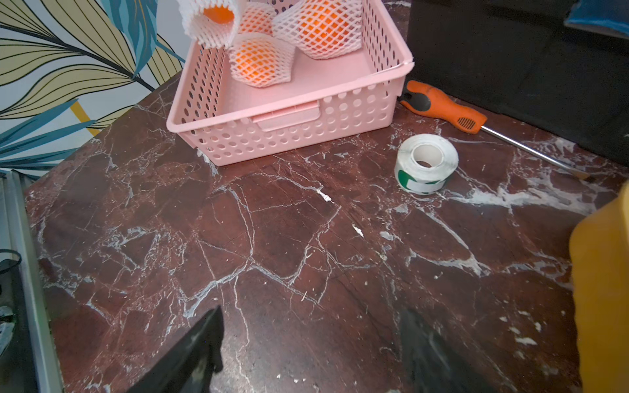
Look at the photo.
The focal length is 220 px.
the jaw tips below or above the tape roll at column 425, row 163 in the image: Below.
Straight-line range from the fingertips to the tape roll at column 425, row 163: 19.4 centimeters.
